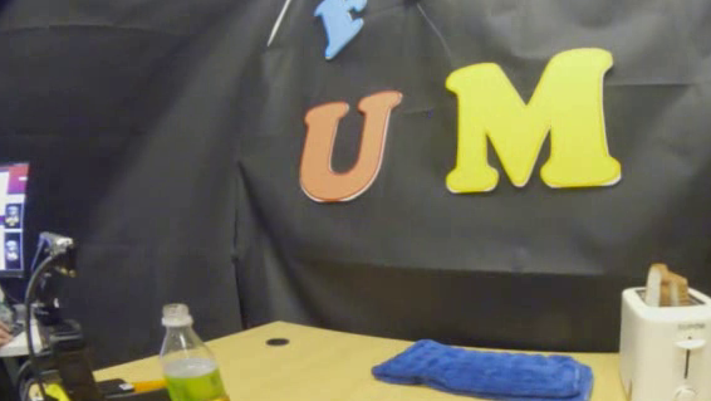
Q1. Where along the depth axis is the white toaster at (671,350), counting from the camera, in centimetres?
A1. 33.9 centimetres.

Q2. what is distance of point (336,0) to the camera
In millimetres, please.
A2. About 1273 millimetres.

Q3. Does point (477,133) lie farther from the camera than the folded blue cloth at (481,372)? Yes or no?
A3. yes

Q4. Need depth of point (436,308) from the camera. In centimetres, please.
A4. 82.7 centimetres, roughly.

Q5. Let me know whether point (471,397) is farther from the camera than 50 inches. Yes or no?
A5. no

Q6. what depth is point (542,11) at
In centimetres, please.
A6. Maybe 75.2 centimetres.

